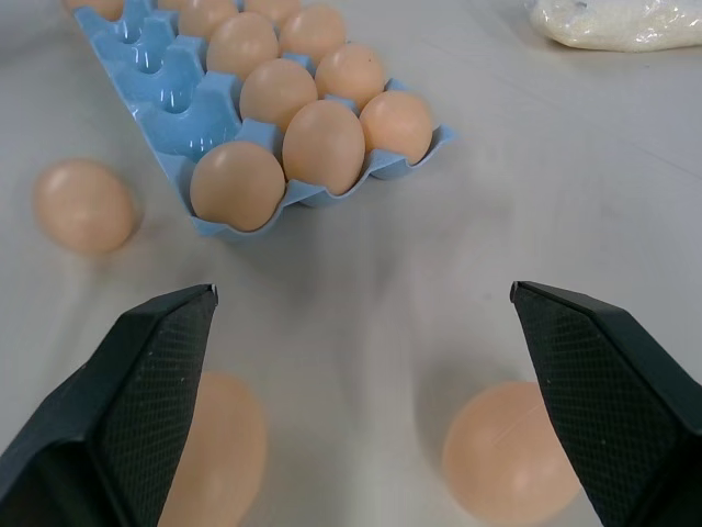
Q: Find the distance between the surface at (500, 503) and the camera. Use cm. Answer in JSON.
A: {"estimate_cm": 12.6}
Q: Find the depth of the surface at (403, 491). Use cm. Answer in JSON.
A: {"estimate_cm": 14.3}
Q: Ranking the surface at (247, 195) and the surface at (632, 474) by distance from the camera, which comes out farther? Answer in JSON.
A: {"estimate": "surface at (247, 195)"}
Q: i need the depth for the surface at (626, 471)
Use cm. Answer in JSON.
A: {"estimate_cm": 6.3}
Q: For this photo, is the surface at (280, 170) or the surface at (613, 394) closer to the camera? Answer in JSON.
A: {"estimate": "surface at (613, 394)"}
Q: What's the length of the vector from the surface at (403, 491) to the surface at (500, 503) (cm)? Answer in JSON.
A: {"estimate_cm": 3.2}
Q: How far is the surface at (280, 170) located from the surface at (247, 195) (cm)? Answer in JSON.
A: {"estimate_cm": 1.9}
